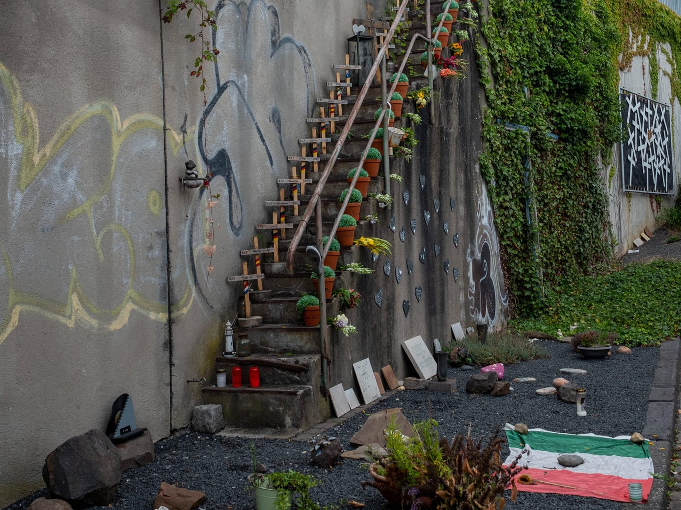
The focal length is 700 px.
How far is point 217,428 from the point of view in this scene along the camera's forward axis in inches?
218

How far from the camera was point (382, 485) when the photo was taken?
3792 mm

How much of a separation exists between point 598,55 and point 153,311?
11003 millimetres

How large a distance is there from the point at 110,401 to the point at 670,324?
26.3ft

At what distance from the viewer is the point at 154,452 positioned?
500 centimetres

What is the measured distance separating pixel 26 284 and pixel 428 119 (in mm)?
5555

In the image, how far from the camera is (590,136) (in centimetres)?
1310

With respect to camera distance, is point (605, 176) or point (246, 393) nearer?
point (246, 393)

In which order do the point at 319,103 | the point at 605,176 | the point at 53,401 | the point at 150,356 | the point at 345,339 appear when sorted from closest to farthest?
the point at 53,401 < the point at 150,356 < the point at 345,339 < the point at 319,103 < the point at 605,176

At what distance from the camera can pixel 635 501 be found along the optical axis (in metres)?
3.96

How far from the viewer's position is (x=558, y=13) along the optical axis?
12.4 m

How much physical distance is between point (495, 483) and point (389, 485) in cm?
60

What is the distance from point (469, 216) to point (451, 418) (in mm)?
4365

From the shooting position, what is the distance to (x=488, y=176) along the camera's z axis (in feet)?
33.7

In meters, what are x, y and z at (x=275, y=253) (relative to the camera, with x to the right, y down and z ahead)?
(-0.61, -0.02, 6.61)

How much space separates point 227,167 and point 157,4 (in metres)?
1.48

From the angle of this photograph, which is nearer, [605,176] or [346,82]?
[346,82]

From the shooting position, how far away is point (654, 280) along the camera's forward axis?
459 inches

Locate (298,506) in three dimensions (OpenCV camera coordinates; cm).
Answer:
(-22, 133, 368)

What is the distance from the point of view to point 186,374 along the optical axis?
18.6 feet

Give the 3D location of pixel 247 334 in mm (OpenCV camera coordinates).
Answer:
(-806, 691, 6107)

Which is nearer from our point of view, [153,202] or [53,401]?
[53,401]

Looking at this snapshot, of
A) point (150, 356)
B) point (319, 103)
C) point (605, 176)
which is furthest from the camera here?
point (605, 176)
